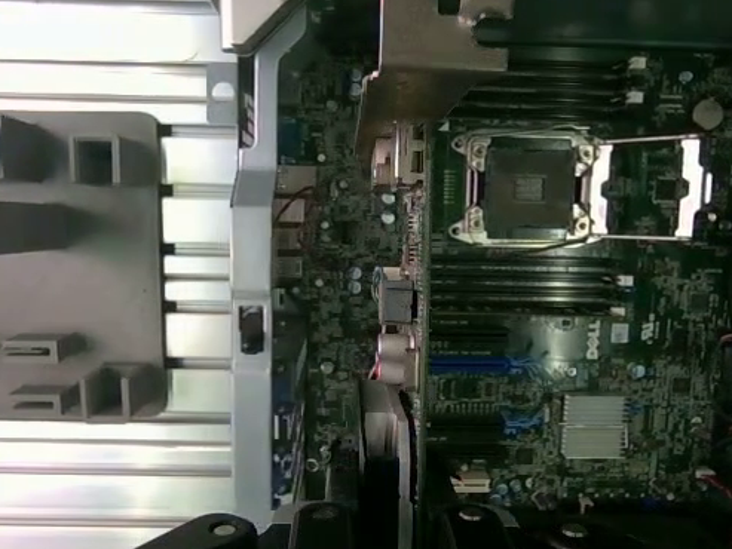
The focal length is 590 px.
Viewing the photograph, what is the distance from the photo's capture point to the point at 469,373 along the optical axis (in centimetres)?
39.4

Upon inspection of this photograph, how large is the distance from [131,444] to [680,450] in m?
0.39

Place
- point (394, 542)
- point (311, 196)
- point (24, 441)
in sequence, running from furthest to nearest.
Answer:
point (24, 441)
point (311, 196)
point (394, 542)

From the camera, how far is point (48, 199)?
1.275 feet

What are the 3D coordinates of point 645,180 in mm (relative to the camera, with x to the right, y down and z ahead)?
(183, -62, 386)

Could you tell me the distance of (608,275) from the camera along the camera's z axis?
388 millimetres

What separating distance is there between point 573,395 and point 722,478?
0.406ft

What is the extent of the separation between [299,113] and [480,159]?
119mm

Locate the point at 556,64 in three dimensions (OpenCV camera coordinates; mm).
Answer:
(121, -133, 375)

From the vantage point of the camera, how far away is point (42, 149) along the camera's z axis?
1.264ft

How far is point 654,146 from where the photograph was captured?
383mm

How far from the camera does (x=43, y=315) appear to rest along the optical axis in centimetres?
39.7

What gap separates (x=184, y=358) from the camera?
0.41 m

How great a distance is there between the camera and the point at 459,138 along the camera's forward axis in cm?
37.9

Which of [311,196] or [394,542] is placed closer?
[394,542]

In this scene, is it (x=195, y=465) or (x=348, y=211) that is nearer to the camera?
(x=348, y=211)

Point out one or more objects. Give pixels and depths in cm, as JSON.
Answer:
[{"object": "gpu", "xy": [388, 448], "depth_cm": 13.6}]

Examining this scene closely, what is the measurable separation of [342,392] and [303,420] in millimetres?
32
